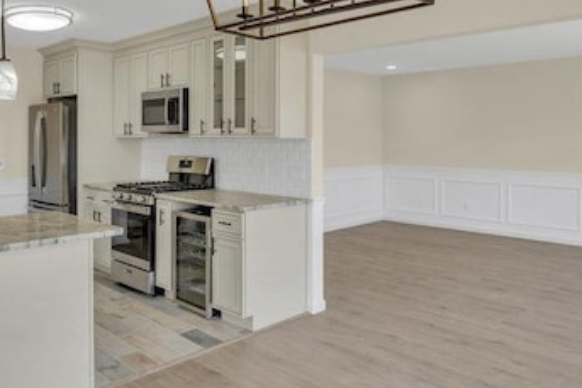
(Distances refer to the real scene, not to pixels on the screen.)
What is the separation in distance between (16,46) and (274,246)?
13.2 feet

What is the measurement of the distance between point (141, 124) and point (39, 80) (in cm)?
162

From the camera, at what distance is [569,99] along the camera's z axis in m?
6.30

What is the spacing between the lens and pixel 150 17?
451 centimetres

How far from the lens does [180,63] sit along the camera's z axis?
16.2 ft

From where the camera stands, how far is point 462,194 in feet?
24.8

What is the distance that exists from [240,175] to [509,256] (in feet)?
10.8

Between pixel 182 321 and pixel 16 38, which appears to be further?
pixel 16 38

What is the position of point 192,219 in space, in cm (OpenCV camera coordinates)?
(-75, 18, 426)

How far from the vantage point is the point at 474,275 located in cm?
522

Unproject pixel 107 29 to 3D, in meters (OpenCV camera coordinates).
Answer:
(-1.69, -1.55, 5.00)

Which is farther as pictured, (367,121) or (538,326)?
(367,121)

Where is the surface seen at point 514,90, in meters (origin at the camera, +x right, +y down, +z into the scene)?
(3.09, -1.43, 6.83)

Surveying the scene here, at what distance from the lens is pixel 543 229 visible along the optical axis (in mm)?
6701

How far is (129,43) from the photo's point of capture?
18.1 ft

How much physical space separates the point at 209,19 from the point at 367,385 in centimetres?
315

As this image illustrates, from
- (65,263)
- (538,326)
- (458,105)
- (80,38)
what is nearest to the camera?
(65,263)

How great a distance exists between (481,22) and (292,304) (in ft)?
8.09

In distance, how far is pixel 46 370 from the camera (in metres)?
2.95

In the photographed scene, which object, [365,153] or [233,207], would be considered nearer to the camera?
[233,207]

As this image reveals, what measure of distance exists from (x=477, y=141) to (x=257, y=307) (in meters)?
4.81

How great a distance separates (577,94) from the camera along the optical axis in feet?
20.4

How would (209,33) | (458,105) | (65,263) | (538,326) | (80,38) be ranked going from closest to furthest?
(65,263) → (538,326) → (209,33) → (80,38) → (458,105)
